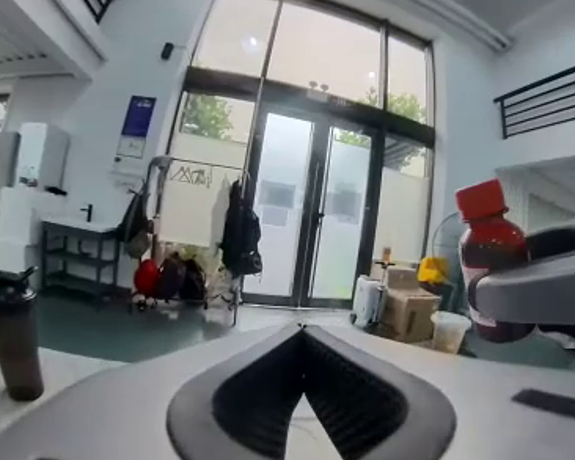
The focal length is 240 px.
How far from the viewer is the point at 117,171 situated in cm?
214.6

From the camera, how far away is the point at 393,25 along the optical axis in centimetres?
283.5

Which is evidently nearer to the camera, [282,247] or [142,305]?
[142,305]

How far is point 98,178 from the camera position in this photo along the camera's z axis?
6.927 ft

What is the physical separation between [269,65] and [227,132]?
3.465ft

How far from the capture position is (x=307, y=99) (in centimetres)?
269.8

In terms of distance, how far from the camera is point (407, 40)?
9.627 feet

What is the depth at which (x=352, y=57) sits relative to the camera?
2804 millimetres

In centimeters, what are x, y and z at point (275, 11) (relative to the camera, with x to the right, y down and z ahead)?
(-20.2, -303.7, 255.0)

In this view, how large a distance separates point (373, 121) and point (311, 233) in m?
1.707

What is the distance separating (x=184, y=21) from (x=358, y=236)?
3462 millimetres

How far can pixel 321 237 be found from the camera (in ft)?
9.509

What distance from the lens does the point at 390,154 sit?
118.19 inches

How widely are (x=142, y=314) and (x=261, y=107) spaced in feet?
8.465

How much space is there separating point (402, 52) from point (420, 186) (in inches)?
86.94

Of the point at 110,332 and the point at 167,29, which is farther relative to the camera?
the point at 167,29

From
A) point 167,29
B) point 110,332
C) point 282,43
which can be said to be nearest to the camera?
point 110,332

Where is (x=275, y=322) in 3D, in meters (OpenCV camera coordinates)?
(-0.128, 0.981, 2.449)

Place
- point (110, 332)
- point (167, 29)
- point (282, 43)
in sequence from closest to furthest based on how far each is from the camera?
point (110, 332) < point (167, 29) < point (282, 43)

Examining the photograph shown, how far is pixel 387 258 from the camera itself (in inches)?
106.00

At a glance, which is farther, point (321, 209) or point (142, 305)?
point (321, 209)

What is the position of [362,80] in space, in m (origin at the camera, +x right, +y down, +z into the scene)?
(1.032, -2.078, 2.848)

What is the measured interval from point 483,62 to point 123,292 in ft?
20.906
